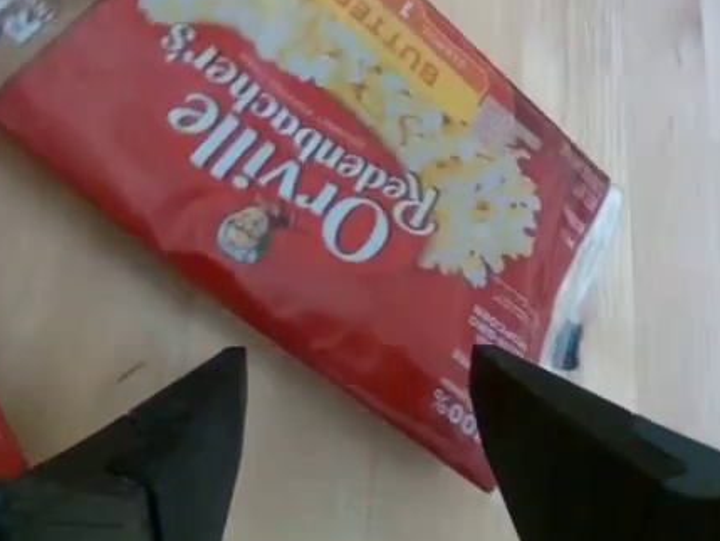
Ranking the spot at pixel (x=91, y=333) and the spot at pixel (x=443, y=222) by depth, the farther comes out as the spot at pixel (x=443, y=222).
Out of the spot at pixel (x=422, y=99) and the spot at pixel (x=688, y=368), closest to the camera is the spot at pixel (x=422, y=99).
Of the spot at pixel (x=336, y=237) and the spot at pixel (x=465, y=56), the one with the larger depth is the spot at pixel (x=465, y=56).
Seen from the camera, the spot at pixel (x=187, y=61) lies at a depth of 4 in.
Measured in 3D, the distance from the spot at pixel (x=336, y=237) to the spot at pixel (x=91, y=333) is 2 in.
